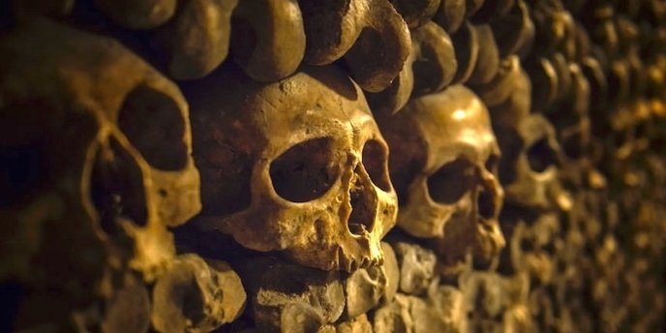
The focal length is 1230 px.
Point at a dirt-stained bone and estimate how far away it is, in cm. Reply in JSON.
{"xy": [293, 166], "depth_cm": 79.2}
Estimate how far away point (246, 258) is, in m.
0.784
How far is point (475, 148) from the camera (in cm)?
94.5
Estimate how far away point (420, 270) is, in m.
0.937
